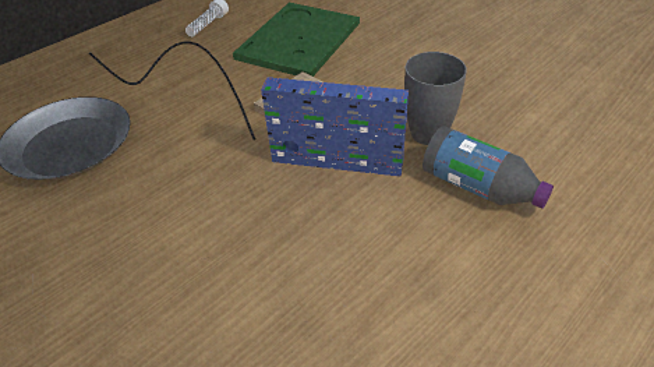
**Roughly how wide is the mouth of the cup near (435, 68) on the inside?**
7.4 centimetres

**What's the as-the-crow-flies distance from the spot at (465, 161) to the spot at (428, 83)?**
15.1 centimetres

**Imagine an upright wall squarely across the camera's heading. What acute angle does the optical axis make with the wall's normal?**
45 degrees

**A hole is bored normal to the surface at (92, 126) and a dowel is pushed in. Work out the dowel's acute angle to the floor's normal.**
0 degrees

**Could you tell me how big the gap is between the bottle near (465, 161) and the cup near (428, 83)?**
1.1 centimetres

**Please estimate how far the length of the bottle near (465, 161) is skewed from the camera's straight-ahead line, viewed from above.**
50 degrees

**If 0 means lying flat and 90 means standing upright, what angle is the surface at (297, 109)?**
90 degrees

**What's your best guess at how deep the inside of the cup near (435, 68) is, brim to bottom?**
10.5 centimetres

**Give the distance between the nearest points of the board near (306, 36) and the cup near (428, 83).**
18.7 centimetres

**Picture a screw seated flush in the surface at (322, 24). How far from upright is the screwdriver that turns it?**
0 degrees

